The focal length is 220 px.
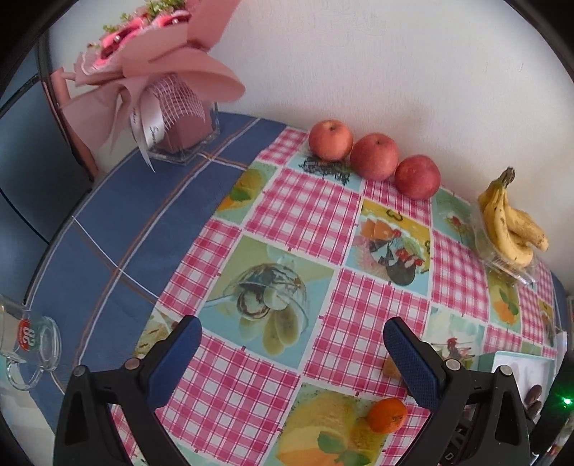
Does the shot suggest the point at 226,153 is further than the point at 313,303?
Yes

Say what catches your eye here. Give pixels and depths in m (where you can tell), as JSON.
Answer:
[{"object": "tangerine", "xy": [387, 414], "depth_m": 0.144}, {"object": "clear vase", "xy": [169, 104]}, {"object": "glass mug", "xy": [32, 344]}]

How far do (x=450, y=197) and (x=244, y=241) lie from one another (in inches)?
14.75

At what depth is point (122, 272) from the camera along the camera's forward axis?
0.711ft

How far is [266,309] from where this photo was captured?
0.705 feet

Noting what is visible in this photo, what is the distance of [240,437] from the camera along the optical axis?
0.491ft

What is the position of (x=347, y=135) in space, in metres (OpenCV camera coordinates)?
(0.086, -0.178, 0.294)

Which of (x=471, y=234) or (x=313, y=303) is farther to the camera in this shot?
(x=471, y=234)

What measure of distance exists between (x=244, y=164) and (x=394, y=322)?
30.2 cm

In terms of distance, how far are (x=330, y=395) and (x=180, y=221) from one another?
0.872ft

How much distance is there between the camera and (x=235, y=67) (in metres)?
0.309

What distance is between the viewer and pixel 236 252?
0.242m

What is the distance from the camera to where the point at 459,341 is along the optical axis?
20.3cm

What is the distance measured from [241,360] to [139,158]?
0.396m

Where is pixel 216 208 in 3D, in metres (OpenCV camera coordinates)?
(-0.096, -0.057, 0.270)

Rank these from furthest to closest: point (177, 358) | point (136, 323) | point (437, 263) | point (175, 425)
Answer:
point (437, 263) > point (136, 323) > point (175, 425) > point (177, 358)

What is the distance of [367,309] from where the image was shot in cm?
22.1

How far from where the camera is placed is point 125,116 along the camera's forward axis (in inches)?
6.33
